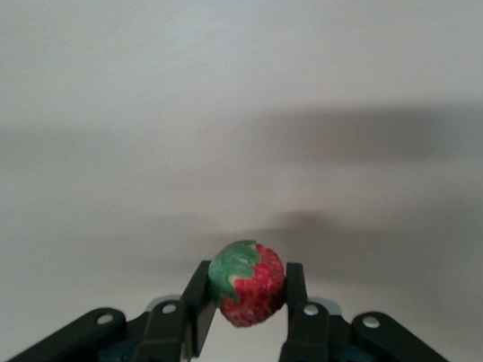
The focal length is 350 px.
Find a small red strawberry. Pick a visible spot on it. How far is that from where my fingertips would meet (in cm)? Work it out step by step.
Where the fingertips would meet: pixel (252, 282), depth ≈ 16.4 cm
Small red strawberry: pixel (246, 271), depth ≈ 13.0 cm
Forward = object depth - fingertip depth = 13.0 - 16.4 = -3.4 cm
Right of the fingertips ≈ 0.0 cm
Down from the fingertips ≈ -1.7 cm
Total distance = √(forward² + right² + down²) = √((-3.4)² + 0.0² + (-1.7)²) = 3.8 cm
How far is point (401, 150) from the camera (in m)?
0.194
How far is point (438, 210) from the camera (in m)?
0.199
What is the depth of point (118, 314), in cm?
11.3
